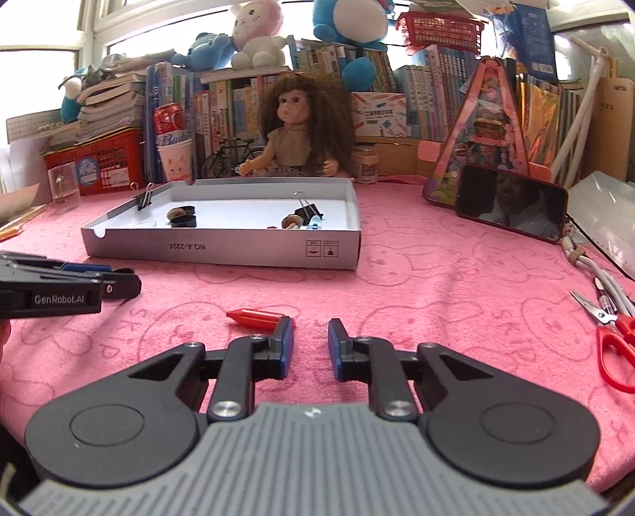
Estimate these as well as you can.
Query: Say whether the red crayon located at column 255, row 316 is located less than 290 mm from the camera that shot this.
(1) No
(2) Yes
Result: 2
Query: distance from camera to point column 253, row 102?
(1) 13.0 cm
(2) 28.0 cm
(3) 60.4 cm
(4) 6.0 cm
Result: 3
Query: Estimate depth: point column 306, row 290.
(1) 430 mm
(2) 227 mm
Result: 2
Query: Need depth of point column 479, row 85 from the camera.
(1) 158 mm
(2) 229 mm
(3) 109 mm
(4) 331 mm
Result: 4
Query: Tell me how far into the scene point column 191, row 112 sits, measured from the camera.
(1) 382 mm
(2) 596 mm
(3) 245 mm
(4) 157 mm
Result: 2
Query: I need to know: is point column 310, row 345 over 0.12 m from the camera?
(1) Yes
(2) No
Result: 1
